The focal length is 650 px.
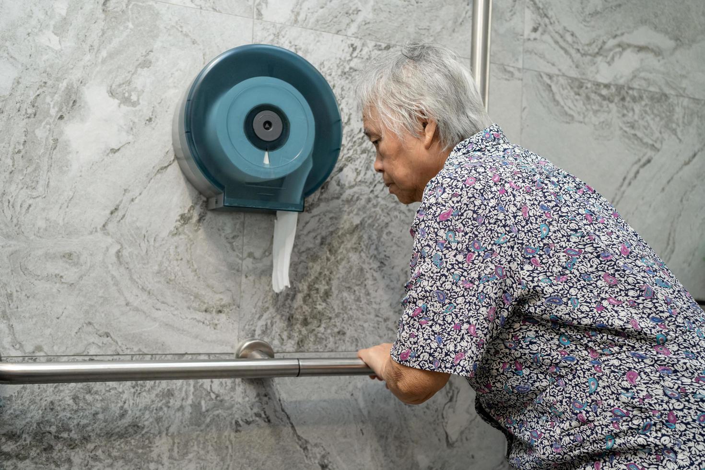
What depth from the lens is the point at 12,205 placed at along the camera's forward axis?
3.63ft

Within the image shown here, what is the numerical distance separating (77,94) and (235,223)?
0.36m

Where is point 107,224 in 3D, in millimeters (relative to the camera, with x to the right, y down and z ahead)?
(-441, -19, 1160)

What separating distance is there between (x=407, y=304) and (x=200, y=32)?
0.72 metres

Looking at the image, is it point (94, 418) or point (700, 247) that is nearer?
point (94, 418)

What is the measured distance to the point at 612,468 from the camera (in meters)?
0.81

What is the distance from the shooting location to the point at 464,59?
1.45 m

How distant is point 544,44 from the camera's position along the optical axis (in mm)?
1535

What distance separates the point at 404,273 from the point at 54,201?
0.70 meters

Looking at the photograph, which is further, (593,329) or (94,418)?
(94,418)

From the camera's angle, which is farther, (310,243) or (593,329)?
(310,243)

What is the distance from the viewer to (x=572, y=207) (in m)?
0.85

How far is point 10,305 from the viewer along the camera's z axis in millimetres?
1096

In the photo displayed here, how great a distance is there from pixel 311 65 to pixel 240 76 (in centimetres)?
13

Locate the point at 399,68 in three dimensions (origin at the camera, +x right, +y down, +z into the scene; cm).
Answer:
(7, -25, 98)

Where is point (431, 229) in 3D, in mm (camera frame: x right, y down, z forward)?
(101, -8, 825)

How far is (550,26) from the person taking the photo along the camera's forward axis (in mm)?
1542

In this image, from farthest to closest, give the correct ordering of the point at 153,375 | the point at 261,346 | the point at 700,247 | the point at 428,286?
1. the point at 700,247
2. the point at 261,346
3. the point at 153,375
4. the point at 428,286

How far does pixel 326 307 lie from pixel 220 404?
27 centimetres

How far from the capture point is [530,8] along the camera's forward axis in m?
1.53

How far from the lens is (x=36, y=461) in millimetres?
1088

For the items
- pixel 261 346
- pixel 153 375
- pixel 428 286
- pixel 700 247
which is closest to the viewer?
pixel 428 286

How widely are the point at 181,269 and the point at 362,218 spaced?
1.26 ft
